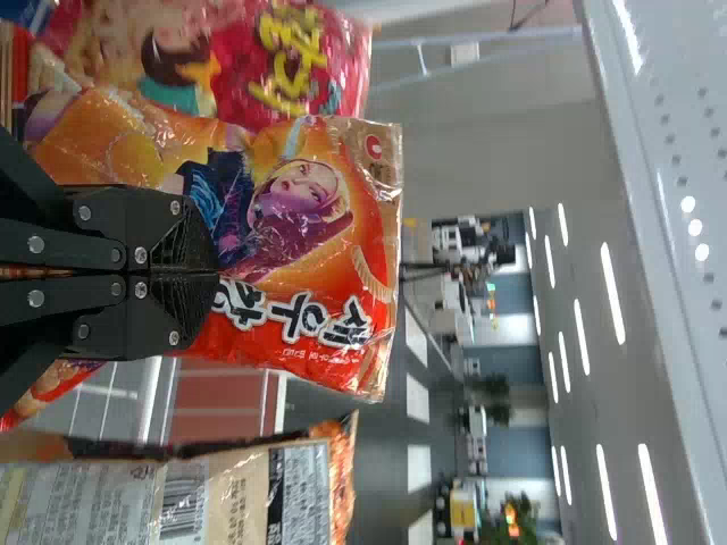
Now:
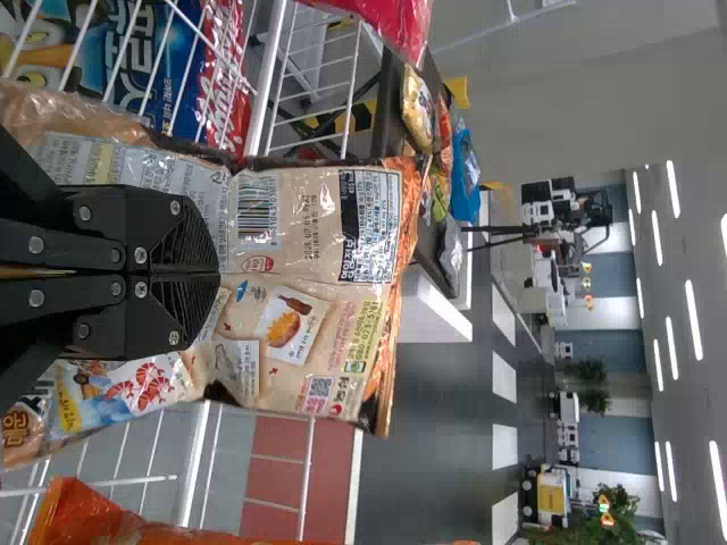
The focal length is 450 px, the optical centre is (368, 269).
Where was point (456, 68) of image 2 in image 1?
[372, 112]
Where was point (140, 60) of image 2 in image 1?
hidden
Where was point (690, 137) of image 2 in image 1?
[577, 186]
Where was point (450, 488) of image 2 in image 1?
[368, 517]
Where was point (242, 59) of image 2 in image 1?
hidden
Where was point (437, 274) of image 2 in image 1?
hidden
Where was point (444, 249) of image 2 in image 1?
hidden
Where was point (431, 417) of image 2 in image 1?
hidden
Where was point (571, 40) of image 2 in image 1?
[478, 95]
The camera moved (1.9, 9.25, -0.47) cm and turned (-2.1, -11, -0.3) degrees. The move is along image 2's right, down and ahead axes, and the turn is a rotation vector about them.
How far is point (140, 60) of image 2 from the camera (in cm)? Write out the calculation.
Same point in image 1: hidden, so can't triangulate
Estimated depth ≈ 35.1 cm
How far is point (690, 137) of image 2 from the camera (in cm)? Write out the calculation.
Same point in image 1: (577, 186)
Lens distortion: small
With the camera's turn undone = (577, 186) rotated by (2.1, 11, 0.3) degrees = (697, 159)
Parallax in y = 159 - 137 = 22 px
Pixels from centre = 159 - 269 = -110 px
Depth = (focal length * move down - pixels from centre * move ahead) / parallax = (450 * 9.25 - (-110) * (-0.47)) / 22 = (4162.5 - 51.7) / 22 = 4110.8 / 22 = 186.9 cm
